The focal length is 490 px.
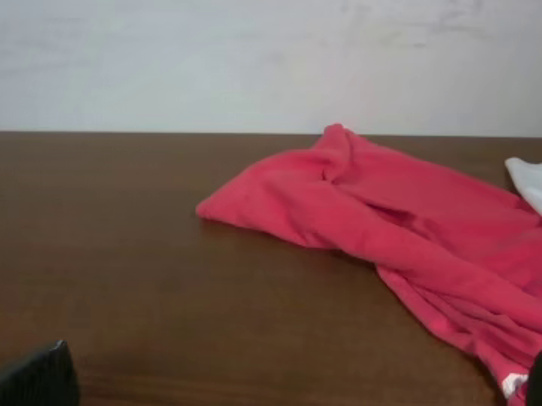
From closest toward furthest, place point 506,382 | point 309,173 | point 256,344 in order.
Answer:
point 506,382 < point 256,344 < point 309,173

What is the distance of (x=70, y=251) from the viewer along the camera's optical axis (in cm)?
43.0

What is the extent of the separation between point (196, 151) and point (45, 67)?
229 mm

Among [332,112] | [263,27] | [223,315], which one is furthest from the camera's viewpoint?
[332,112]

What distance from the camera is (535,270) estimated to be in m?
0.350

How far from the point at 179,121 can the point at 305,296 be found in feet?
1.191

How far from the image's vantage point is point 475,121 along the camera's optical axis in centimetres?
58.9

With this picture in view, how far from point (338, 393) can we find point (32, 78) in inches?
22.34

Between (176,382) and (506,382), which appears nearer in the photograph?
(506,382)

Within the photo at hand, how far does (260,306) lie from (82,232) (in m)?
0.199

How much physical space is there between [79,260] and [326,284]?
208 millimetres

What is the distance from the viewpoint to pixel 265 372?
1.004ft

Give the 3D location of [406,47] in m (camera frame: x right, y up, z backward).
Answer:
(0.160, 0.183, -0.555)

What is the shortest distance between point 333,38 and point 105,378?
0.432 metres

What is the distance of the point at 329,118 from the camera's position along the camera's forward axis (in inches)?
24.25

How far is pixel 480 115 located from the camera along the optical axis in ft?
1.919

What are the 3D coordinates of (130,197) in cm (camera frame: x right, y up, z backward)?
(-14.3, 0.6, -50.9)

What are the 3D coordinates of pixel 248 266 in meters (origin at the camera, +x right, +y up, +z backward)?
(-0.017, -0.051, -0.399)

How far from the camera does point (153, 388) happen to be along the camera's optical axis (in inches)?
11.84

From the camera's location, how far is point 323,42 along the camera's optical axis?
1.860ft

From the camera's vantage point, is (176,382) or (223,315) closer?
(176,382)

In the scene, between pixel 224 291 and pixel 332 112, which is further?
pixel 332 112

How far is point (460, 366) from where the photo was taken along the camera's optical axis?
0.297m
